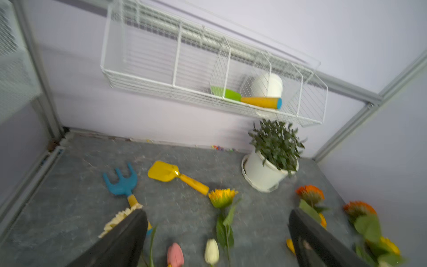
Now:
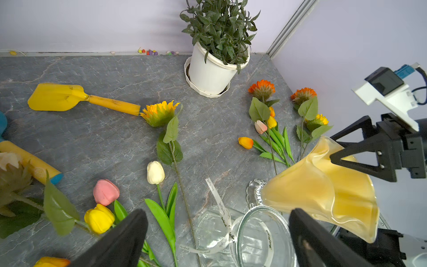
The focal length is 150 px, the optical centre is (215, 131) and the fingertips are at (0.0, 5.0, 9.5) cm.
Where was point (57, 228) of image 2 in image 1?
out of view
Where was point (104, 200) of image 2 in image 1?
[174, 263]
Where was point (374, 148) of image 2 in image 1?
out of view
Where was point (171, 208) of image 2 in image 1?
out of view
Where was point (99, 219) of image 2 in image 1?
out of view
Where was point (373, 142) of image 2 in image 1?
out of view
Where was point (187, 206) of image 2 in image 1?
out of view
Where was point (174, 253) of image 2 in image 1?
out of view
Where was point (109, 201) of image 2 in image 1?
[177, 265]
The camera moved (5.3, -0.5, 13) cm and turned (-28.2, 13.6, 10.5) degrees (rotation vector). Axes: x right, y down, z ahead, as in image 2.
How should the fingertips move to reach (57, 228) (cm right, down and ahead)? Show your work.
Match in image 1: out of view, so can't triangulate
Depth: about 20.1 cm
Right of the camera: about -21.2 cm
Down from the camera: about 12.1 cm
Offset = (right, down, depth) - fingertips = (-21.2, 12.1, 20.1) - (0.0, 5.0, 9.5) = (-21.2, 7.1, 10.6) cm
Would the fingertips close on that exact spot? no
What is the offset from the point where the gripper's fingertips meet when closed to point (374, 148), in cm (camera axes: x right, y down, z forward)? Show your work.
Match in image 1: out of view, so can't triangulate
Depth: about 21.0 cm
Right of the camera: about 22.4 cm
Down from the camera: about 2.3 cm
Offset = (right, down, depth) - fingertips = (22.4, 2.3, 21.0) - (0.0, 5.0, 9.5) = (22.4, -2.7, 11.5) cm
Would the fingertips close on that exact spot? no
